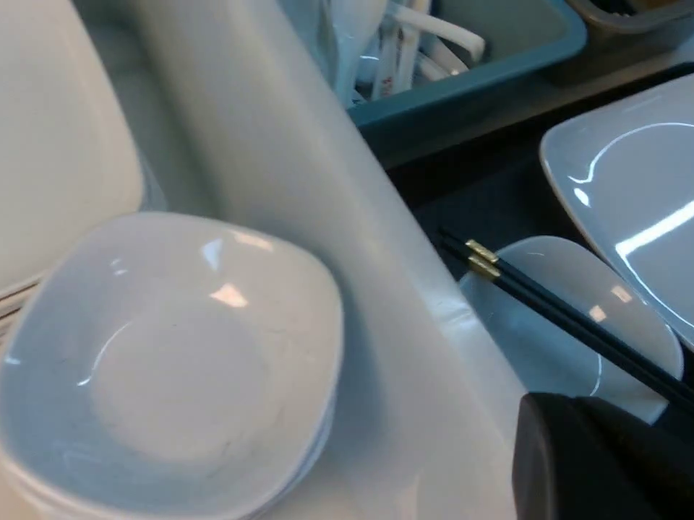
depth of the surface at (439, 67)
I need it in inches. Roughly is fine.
19
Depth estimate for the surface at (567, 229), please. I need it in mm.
472
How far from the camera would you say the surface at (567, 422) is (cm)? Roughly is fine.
10
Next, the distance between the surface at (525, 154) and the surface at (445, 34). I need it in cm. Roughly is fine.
11
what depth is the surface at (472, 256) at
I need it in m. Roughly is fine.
0.40
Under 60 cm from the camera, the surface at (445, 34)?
Yes.
